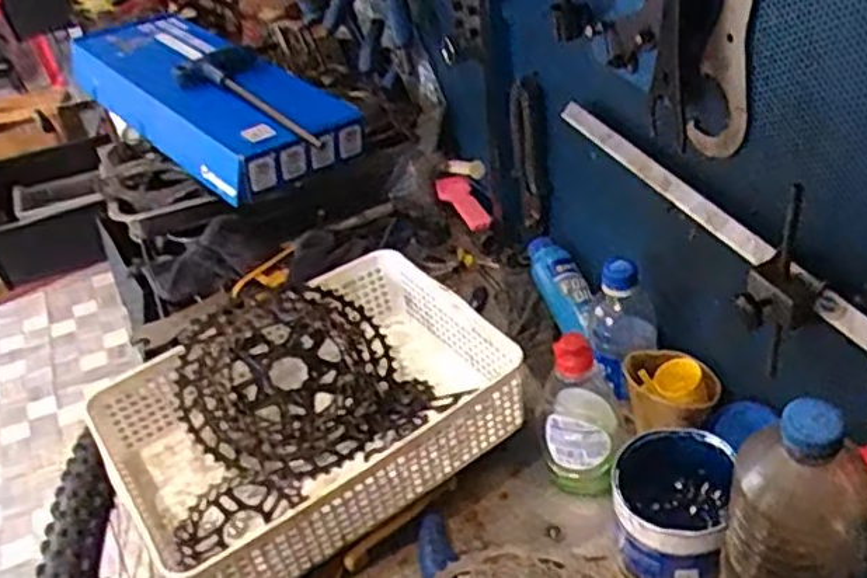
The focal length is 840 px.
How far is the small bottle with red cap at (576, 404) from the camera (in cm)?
72.5
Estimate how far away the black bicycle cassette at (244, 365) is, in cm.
79.3
